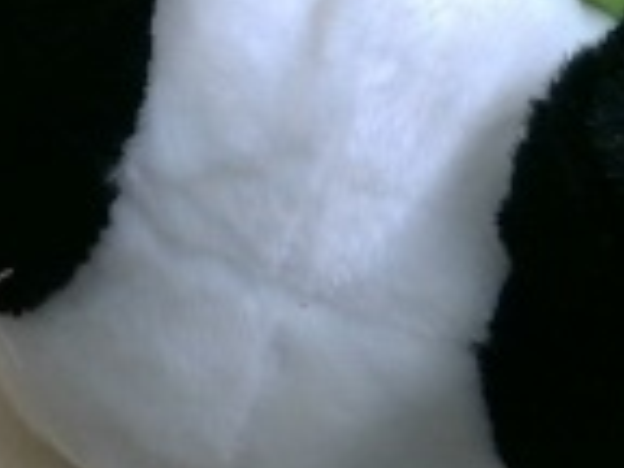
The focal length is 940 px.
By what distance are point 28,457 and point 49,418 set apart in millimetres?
36

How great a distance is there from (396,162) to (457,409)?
3.5 cm

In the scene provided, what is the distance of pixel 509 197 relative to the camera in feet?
0.401

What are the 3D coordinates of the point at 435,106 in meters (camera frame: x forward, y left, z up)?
(0.128, -0.016, 0.017)

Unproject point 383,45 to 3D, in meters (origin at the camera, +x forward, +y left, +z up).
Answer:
(0.128, -0.009, 0.025)

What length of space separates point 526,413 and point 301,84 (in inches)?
2.05

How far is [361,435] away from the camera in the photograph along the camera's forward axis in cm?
13.5

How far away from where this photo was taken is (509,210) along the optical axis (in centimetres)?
12.0

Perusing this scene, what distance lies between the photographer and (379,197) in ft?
0.418

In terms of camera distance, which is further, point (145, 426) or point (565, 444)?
point (145, 426)

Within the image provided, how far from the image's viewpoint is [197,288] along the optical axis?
0.440ft

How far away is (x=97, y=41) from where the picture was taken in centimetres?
12.0

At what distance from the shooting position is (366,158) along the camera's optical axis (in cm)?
12.7

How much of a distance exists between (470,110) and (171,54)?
1.62 inches

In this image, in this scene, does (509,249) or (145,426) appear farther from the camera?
(145,426)

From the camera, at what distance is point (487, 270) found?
0.128 meters
